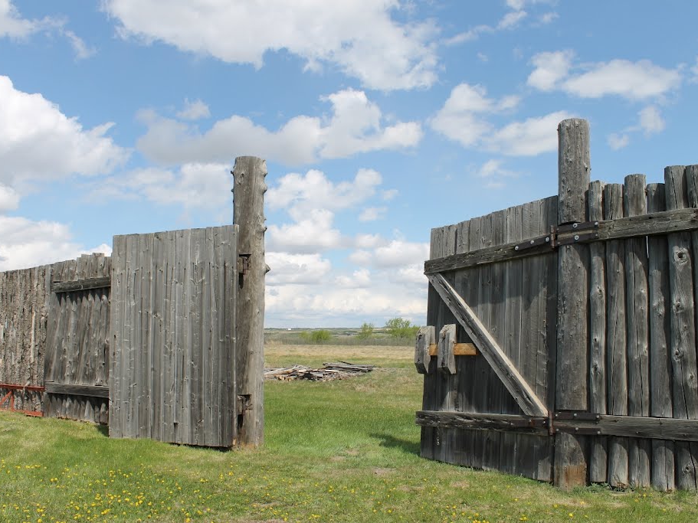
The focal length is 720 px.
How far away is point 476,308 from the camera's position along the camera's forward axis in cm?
879

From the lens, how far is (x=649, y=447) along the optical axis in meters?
6.92

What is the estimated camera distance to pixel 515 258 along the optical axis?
8.28 meters

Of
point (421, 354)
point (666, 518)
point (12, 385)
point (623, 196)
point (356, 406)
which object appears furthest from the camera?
point (356, 406)

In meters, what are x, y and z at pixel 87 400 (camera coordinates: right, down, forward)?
(-4.21, 2.24, 11.50)

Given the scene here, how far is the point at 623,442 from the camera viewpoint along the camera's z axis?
23.3ft

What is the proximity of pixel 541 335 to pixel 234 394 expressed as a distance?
13.1ft

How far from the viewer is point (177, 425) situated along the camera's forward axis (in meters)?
9.84

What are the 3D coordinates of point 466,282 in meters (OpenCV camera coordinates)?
(1.46, 0.27, 8.96)

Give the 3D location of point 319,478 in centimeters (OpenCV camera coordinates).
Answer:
(-32, 232, 765)

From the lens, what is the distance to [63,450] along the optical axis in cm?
889

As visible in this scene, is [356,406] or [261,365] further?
[356,406]

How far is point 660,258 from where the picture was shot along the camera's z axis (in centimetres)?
697

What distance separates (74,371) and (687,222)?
369 inches

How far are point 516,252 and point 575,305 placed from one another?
3.33ft

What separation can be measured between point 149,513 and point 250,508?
89 cm

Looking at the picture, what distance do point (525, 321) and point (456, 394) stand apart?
1.42 meters

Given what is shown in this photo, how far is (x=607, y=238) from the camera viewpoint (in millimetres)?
7291

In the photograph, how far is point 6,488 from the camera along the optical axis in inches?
275

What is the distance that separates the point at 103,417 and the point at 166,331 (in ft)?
7.40

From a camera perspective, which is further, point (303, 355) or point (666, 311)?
point (303, 355)

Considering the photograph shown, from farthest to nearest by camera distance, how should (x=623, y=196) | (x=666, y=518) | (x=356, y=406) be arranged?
(x=356, y=406)
(x=623, y=196)
(x=666, y=518)

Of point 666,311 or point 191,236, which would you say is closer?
point 666,311
